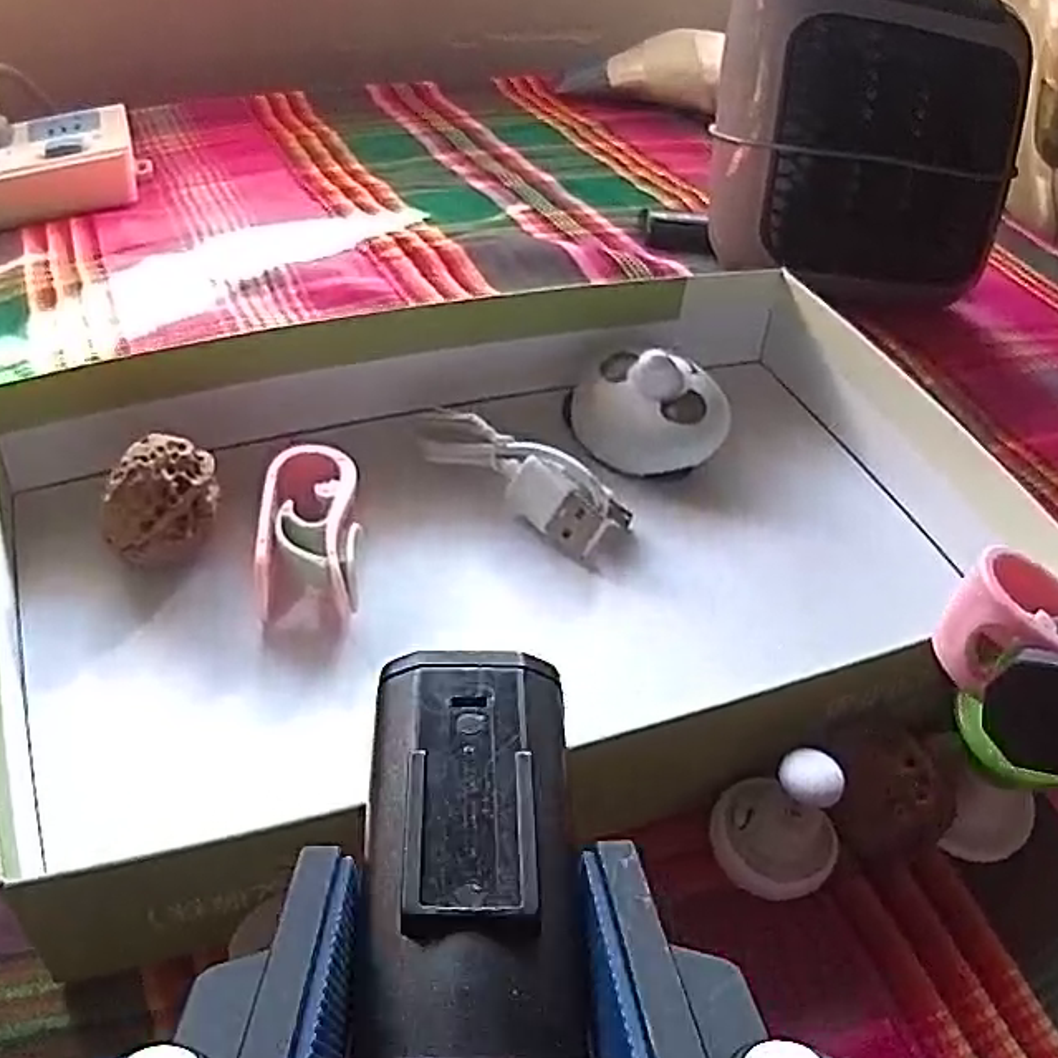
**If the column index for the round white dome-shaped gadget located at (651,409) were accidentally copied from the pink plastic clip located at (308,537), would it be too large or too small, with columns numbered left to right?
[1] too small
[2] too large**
1

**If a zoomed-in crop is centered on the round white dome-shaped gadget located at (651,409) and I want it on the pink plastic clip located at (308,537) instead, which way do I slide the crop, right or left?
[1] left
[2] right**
1

